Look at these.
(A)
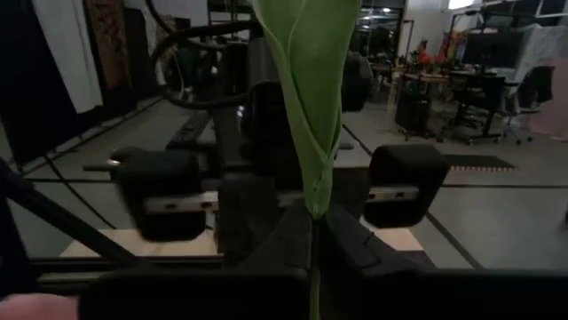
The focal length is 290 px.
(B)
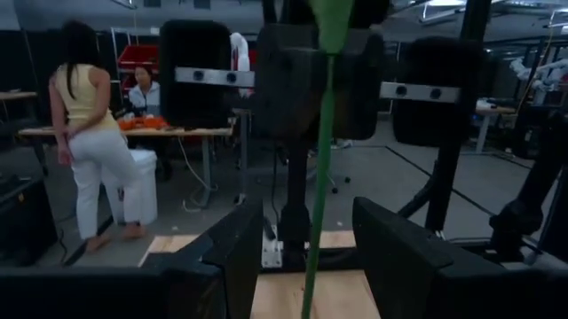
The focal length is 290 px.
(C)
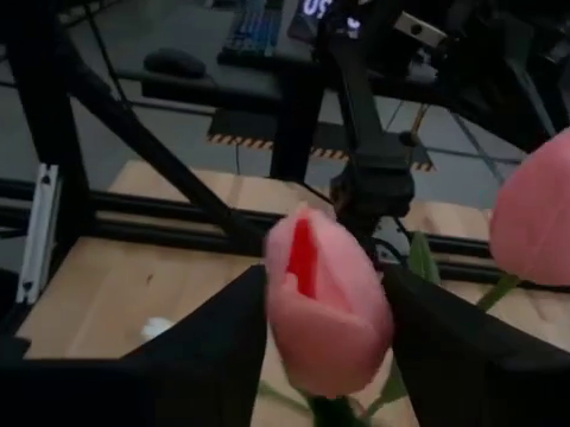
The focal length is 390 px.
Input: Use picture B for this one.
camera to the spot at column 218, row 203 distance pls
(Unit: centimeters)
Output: 282 cm.
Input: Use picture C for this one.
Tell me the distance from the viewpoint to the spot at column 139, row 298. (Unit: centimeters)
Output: 44 cm.
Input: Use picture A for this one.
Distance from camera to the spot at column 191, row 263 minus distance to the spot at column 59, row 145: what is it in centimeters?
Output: -256 cm.
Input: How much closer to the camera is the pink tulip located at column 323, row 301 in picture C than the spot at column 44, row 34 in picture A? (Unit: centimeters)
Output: 274 cm.
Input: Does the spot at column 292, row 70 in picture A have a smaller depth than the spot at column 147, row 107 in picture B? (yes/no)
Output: Yes.
